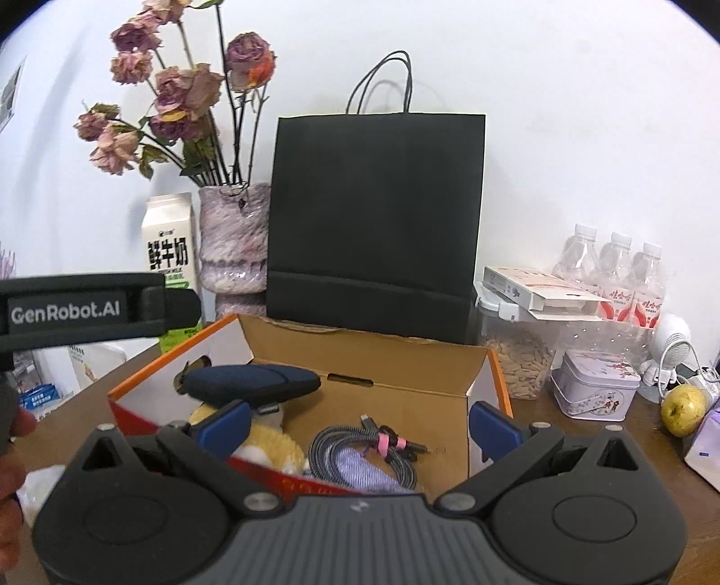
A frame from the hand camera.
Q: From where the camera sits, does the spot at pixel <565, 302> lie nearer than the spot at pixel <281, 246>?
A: Yes
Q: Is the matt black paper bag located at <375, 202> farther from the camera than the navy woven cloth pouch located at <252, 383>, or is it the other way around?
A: The matt black paper bag sits farther back.
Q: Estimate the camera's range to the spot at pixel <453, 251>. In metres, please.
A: About 0.334 m from the camera.
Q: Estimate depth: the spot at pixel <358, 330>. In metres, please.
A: The spot at pixel <358, 330> sits about 0.388 m away.
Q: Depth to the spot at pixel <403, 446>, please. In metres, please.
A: Looks like 0.286 m.
